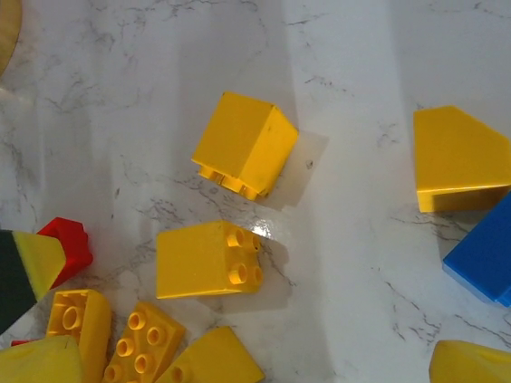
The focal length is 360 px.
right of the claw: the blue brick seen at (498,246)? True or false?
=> True
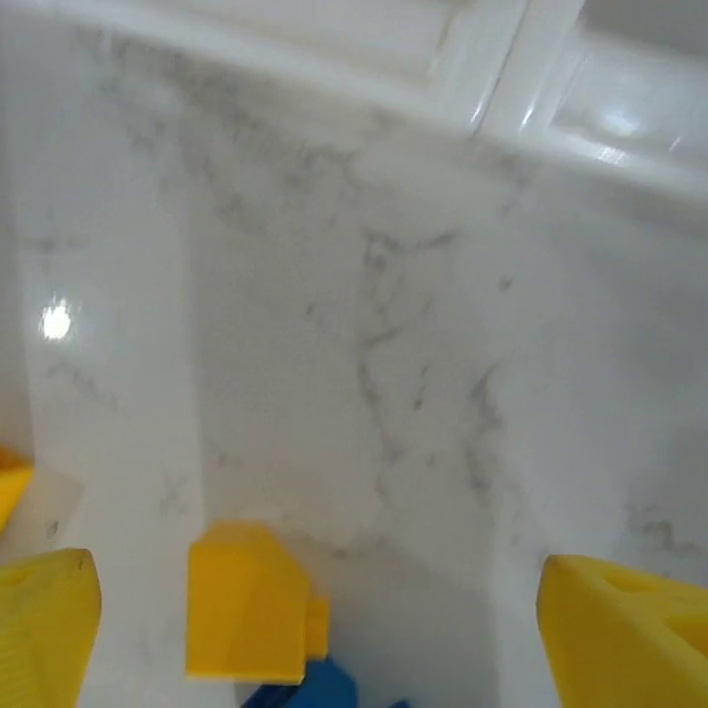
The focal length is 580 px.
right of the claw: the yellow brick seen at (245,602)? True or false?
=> False
